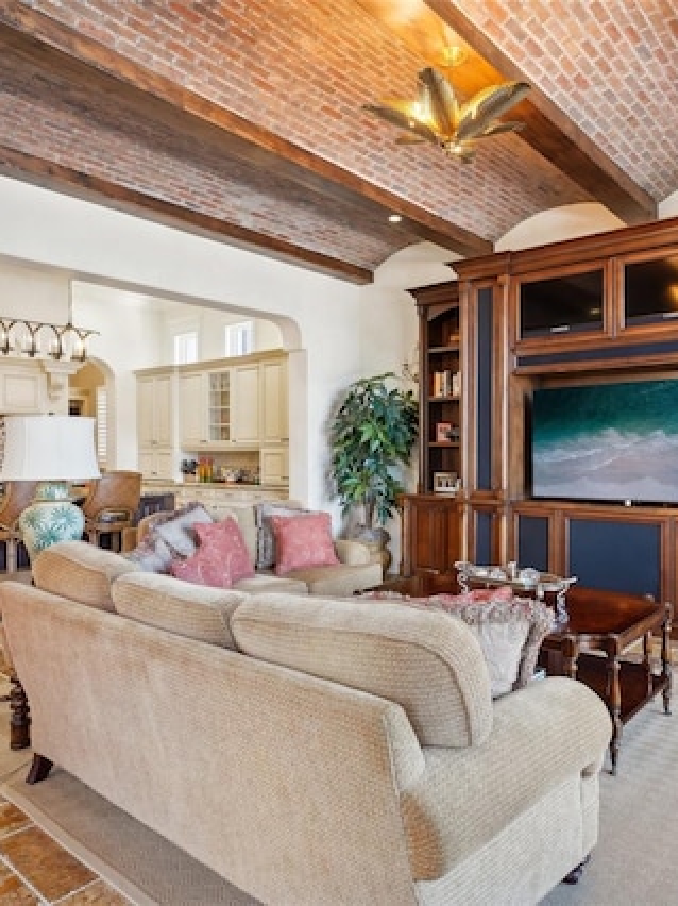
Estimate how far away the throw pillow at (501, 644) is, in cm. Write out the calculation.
Edges: (419, 602), (542, 602)
Physical span ~ 32.0 cm
Span in pixels = 542 - 419 = 123 px
Focal length ~ 670 px
Distance from the camera = focal length * physical span / span in pixels = 670 * 32.0 / 123 = 174.3 cm
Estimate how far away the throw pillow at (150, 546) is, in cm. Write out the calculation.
Edges: (157, 512), (157, 572)
Physical span ~ 33.2 cm
Span in pixels = 572 - 512 = 60 px
Distance from the camera = focal length * physical span / span in pixels = 670 * 33.2 / 60 = 370.7 cm
